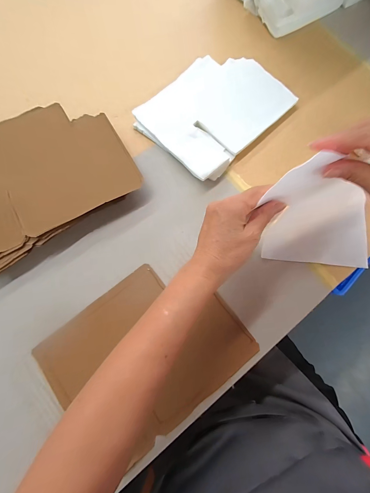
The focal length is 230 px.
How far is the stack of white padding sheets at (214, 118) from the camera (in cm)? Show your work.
Edges: (166, 151), (258, 63)
Physical span ≈ 22.5 cm
Apparent span = √((258 − 166)² + (151 − 63)²) = 127 px
Depth = focal length × physical span ÷ apparent span = 230 × 22.5 ÷ 127 = 40.7 cm
